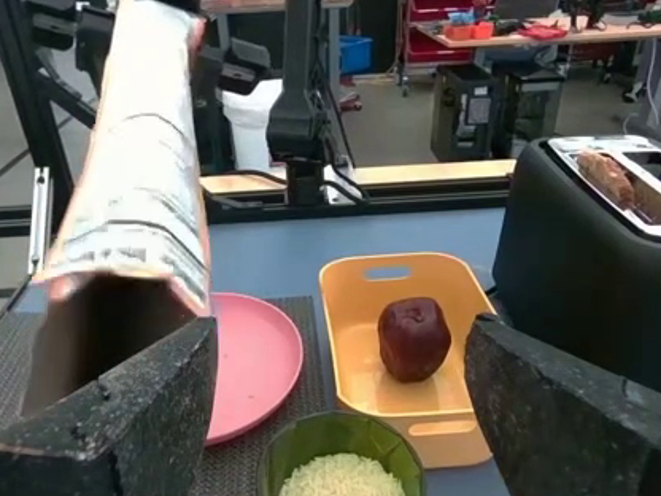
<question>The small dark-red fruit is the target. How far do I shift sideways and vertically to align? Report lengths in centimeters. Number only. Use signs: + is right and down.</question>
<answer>(+9.4, +16.4)</answer>
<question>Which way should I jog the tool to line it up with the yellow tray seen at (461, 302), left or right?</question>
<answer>right</answer>
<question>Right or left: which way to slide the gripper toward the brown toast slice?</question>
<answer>right</answer>
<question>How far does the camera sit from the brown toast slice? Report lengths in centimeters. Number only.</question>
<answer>39.3</answer>
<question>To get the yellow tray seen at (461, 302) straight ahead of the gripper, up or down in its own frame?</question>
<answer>down</answer>
